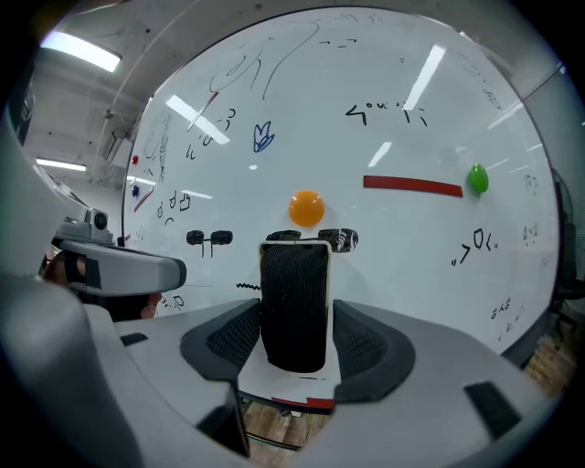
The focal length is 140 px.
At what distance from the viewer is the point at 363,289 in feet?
0.349

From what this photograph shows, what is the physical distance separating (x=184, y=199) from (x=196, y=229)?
53mm

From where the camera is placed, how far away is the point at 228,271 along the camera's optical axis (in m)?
0.140

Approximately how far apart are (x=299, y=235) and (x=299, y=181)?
48mm

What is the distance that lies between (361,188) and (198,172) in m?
0.191

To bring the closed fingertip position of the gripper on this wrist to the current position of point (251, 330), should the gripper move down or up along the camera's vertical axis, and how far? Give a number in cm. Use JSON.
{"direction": "down", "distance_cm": 2.1}

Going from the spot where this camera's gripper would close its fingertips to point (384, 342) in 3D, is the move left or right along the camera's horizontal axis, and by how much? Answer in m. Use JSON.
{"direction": "right", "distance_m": 0.048}

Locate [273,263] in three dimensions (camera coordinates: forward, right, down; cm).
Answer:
(9.8, -1.5, 2.2)

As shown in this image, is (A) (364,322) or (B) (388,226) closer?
(A) (364,322)

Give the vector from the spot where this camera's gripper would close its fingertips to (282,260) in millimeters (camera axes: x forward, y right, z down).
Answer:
(-9, -1, -34)

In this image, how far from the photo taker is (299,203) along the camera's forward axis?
110 mm

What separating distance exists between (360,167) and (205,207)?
0.171 meters

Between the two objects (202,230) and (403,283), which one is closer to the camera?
(403,283)

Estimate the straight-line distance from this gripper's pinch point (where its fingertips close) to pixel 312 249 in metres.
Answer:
0.046

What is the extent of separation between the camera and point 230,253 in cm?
13.8

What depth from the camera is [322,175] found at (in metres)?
0.113

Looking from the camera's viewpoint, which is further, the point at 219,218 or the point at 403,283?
the point at 219,218

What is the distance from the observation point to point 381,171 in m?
0.100

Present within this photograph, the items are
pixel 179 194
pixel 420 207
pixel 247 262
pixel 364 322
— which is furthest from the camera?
pixel 179 194

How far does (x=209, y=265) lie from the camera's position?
0.483 ft

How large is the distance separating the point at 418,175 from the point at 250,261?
17.6cm

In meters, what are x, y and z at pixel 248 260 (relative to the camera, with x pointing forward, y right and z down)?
(0.133, -0.046, 0.028)

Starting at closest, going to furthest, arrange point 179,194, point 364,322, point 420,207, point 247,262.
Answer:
point 364,322, point 420,207, point 247,262, point 179,194

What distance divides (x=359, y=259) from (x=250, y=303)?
3.71 inches

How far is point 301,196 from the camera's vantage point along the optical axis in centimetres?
10.9

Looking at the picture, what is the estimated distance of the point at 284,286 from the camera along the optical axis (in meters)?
0.094

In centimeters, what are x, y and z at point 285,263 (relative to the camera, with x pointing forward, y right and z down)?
(9.6, -0.6, 2.2)
